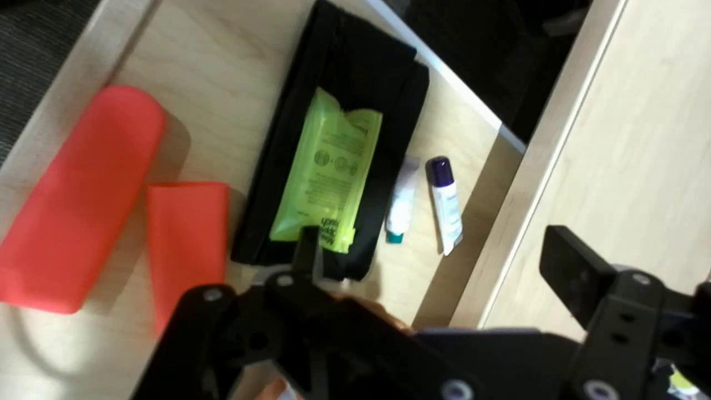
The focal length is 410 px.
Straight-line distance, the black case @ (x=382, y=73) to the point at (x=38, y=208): 20.6 centimetres.
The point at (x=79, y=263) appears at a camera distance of 20.2 centimetres.
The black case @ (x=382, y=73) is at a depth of 27.3 centimetres.
